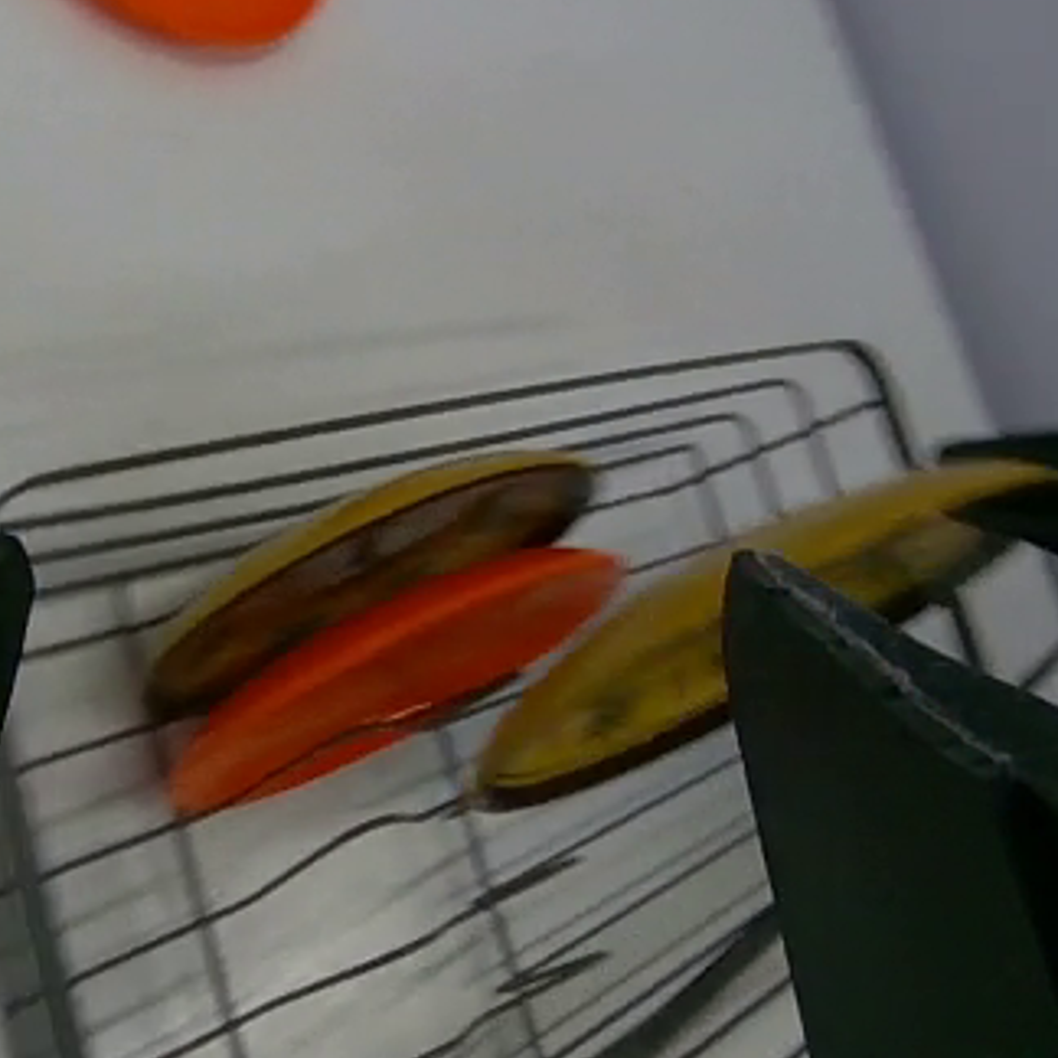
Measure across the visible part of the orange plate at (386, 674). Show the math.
Actual span ~ 14.2 cm
Edges: (169, 782), (615, 558)
Apparent span = sqrt((615 - 169)**2 + (782 - 558)**2) = 499 px
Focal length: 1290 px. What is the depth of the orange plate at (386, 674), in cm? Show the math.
Distance = focal length * actual span / apparent span = 1290 * 14.2 / 499 = 36.7 cm
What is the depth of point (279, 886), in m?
0.423
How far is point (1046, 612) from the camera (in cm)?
82.4
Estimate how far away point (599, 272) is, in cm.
62.9
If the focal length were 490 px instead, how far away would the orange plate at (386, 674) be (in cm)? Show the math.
Distance = focal length * actual span / apparent span = 490 * 14.2 / 499 = 13.9 cm
